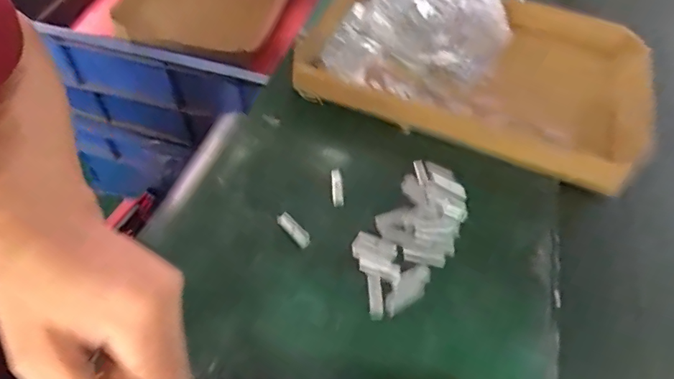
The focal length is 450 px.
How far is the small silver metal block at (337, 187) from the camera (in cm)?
37.3
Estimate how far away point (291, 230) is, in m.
0.347
